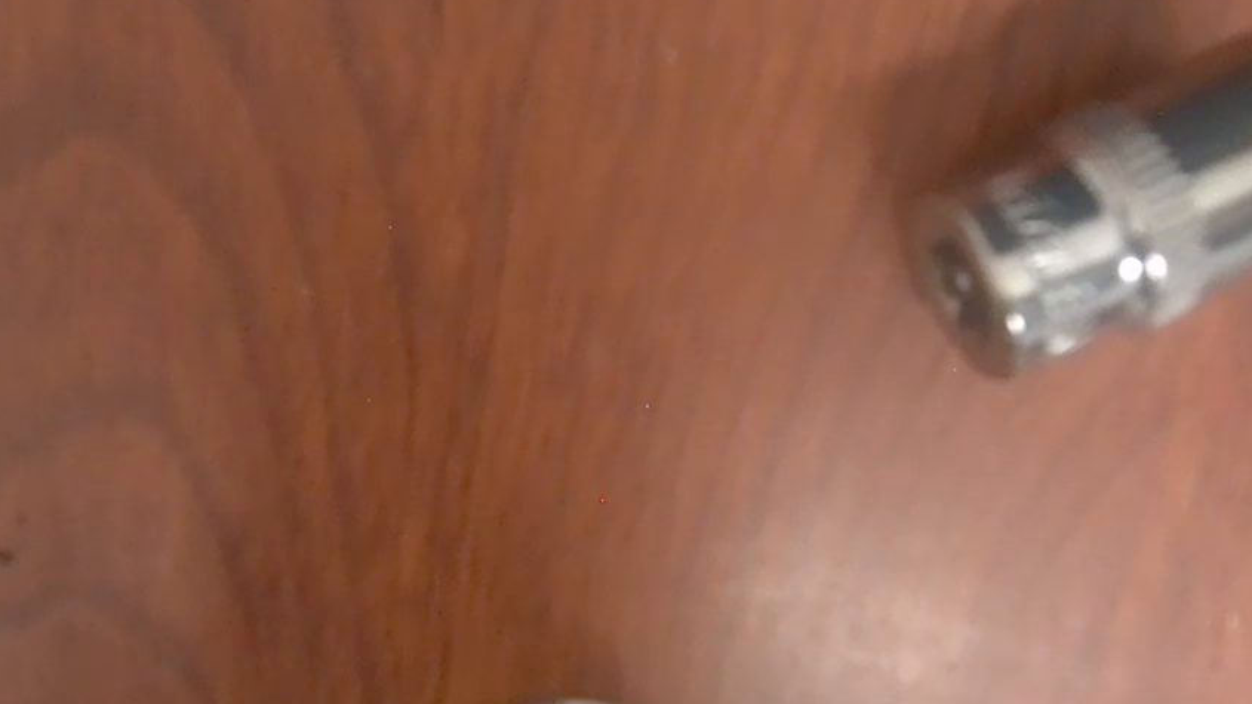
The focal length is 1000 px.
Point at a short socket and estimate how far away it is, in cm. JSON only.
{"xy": [1186, 184], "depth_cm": 6.7}
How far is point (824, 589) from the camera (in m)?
0.089
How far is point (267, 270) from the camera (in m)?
0.079
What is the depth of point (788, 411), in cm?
8.5
